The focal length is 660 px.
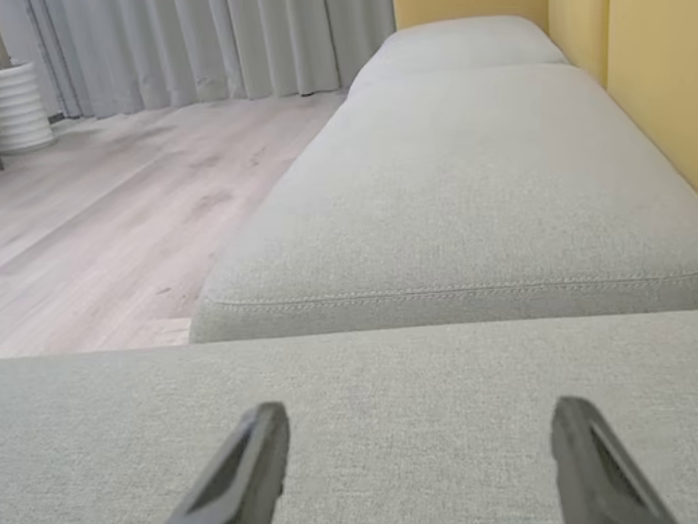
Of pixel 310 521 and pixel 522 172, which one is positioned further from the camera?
pixel 522 172

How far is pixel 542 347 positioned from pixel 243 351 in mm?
205

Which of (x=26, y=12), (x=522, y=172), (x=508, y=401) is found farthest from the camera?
(x=26, y=12)

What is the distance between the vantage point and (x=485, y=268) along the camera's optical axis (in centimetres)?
61.0

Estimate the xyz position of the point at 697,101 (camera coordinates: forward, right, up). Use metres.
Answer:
(0.836, 0.441, 0.204)

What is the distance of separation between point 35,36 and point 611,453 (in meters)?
4.373

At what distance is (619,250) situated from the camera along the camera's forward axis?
59.7 centimetres

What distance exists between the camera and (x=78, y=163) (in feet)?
9.809

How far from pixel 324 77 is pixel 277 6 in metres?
0.410

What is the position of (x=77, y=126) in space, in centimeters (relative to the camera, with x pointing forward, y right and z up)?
(383.8, -145.1, 70.7)

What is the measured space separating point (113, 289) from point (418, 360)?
1.341m

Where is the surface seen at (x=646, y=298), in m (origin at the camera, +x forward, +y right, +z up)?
(0.567, 0.263, -0.031)

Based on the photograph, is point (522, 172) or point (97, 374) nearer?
point (97, 374)

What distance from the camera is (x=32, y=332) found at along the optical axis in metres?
1.471

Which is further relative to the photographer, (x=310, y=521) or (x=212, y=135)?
(x=212, y=135)

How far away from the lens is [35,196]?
8.412 ft

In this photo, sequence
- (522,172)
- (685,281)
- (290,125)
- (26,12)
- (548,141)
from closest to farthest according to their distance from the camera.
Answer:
(685,281)
(522,172)
(548,141)
(290,125)
(26,12)

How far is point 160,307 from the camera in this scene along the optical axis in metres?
1.489

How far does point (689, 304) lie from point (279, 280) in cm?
38.2

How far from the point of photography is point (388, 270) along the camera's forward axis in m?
0.634

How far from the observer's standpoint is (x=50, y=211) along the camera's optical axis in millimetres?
2331

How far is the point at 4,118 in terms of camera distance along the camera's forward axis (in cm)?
324.0

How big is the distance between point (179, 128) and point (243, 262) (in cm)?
283.4
